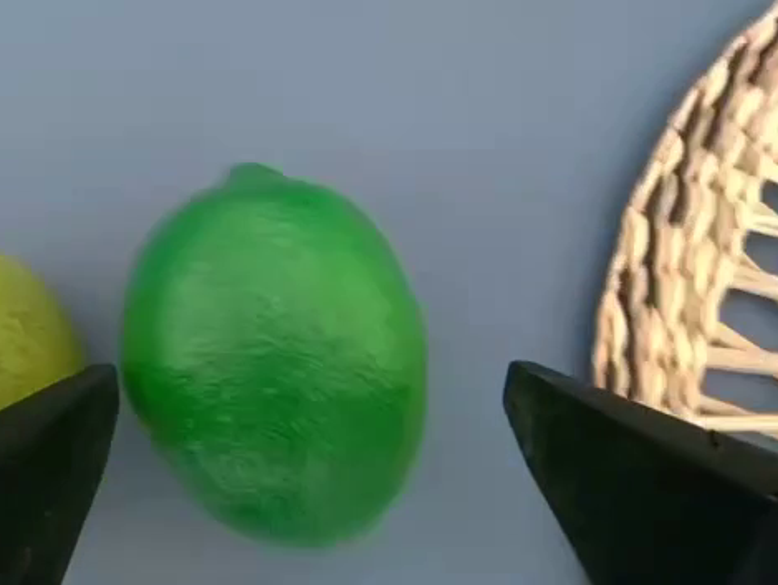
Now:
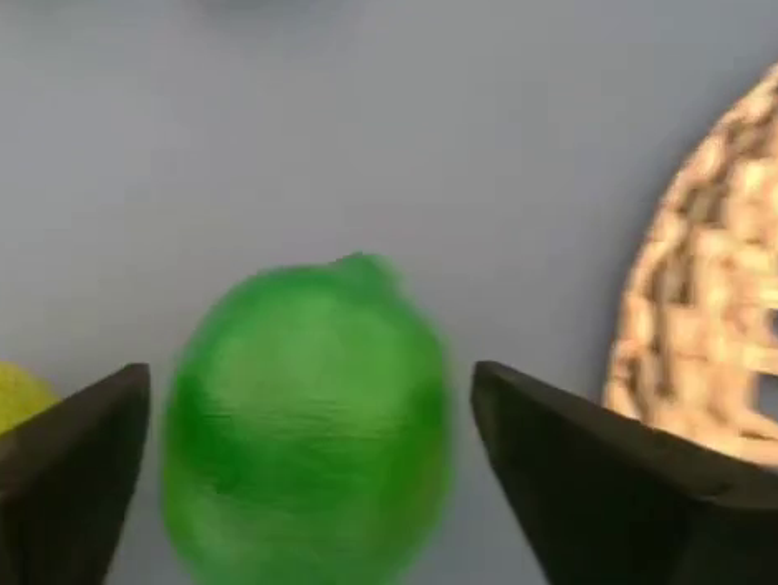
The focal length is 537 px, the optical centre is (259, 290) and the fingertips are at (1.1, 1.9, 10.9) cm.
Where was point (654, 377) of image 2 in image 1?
[643, 290]
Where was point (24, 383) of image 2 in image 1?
[14, 271]
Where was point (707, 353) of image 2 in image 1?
[691, 268]
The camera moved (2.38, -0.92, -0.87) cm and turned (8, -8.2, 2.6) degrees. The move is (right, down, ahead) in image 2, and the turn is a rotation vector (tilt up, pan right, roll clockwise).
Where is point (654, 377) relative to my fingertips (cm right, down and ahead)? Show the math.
Match in image 1: (643, 290)
Lens distortion: small
Without the rotation = (643, 290) rotated by (-8, 8.2, -2.6) degrees = (779, 349)
Disparity in x = 779 - 654 = 125 px
Pixels from centre = 779 - 259 = 520 px
Depth = (focal length * move right - pixels from centre * move ahead) / disparity = (537 * 2.38 - 520 * (-0.87)) / 125 = (1278.06 - (-452.4)) / 125 = 1730.46 / 125 = 13.8 cm
Right of the camera: about 10.3 cm
Down from the camera: about 2.2 cm
Offset = (right, down, depth) - fingertips = (10.3, 2.2, 13.8) - (1.1, 1.9, 10.9) = (9.2, 0.3, 2.9) cm
If I closed now, would that point be between the fingertips? no
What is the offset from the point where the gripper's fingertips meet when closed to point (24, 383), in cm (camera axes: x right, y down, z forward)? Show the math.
Match in image 1: (14, 271)
Lens distortion: small
Without the rotation = (14, 271) rotated by (-8, 8.2, -2.6) degrees = (102, 354)
Disparity in x = 102 - 24 = 78 px
Pixels from centre = 102 - 259 = -157 px
Depth = (focal length * move right - pixels from centre * move ahead) / disparity = (537 * 2.38 - (-157) * (-0.87)) / 78 = (1278.06 - 136.59) / 78 = 1141.47 / 78 = 14.6 cm
Right of the camera = (x - centre x) * depth / focal length = (24 - 259) * 14.6 / 537 = -6.4 cm
Down from the camera = (y - centre y) * depth / focal length = (383 - 290) * 14.6 / 537 = 2.5 cm
Offset = (right, down, depth) - fingertips = (-6.4, 2.5, 14.6) - (1.1, 1.9, 10.9) = (-7.5, 0.6, 3.7) cm
If I closed now, would that point be between the fingertips? no
